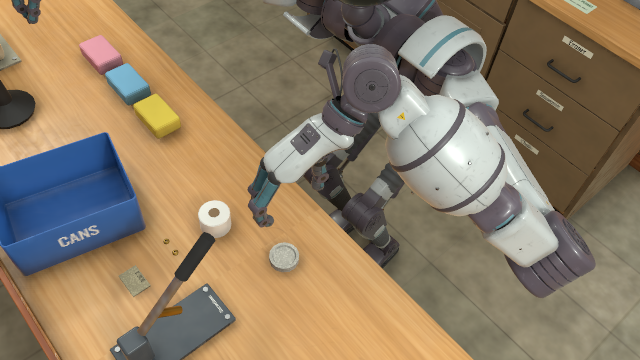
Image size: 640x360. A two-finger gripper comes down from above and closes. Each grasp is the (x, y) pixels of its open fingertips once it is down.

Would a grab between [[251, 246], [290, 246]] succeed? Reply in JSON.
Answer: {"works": false, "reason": "finger_hits_object"}

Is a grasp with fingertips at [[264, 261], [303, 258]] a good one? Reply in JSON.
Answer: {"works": true}

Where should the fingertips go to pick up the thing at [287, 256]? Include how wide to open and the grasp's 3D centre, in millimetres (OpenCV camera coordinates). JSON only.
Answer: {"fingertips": [[264, 257], [303, 257]], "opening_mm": 84, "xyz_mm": [-76, 165, 1251]}

